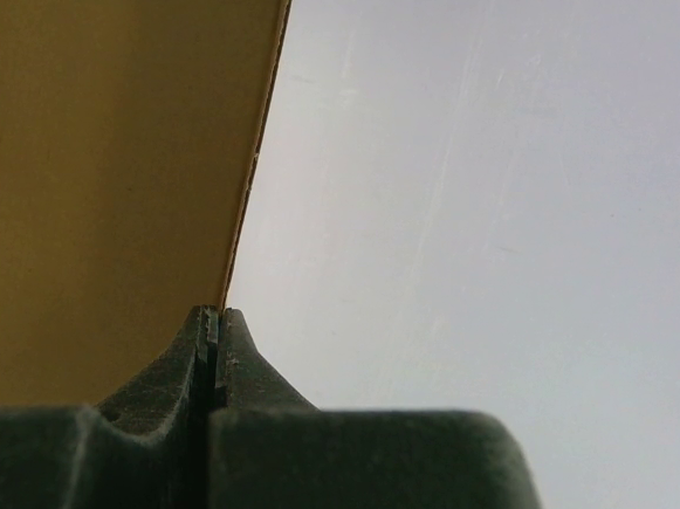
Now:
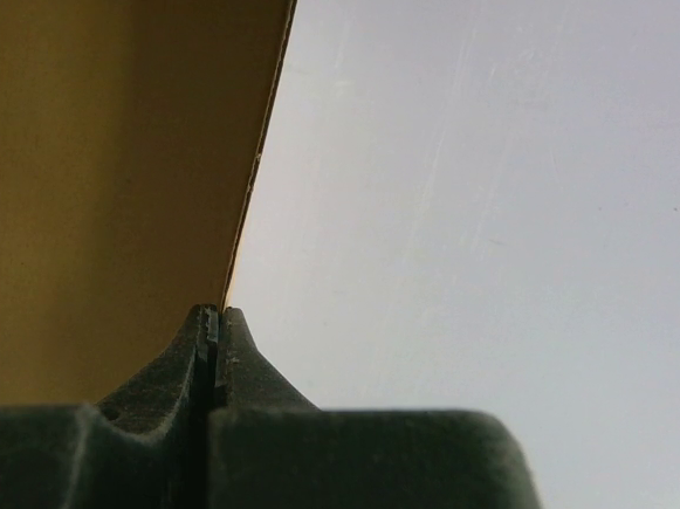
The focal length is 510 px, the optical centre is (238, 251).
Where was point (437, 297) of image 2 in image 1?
[444, 305]
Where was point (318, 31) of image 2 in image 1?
[323, 40]
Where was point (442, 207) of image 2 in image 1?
[449, 213]
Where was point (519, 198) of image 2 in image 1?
[525, 204]
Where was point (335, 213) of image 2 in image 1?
[341, 220]
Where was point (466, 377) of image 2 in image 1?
[475, 386]
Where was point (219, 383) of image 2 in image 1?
on the gripper
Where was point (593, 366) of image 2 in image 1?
[606, 376]
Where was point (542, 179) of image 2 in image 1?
[549, 185]
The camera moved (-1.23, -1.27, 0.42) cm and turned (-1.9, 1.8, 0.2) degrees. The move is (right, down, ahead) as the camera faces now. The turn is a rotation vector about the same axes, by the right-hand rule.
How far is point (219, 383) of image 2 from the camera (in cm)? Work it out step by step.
Same point in image 1: it moves with the camera, so can't triangulate
Depth ≈ 8.8 cm
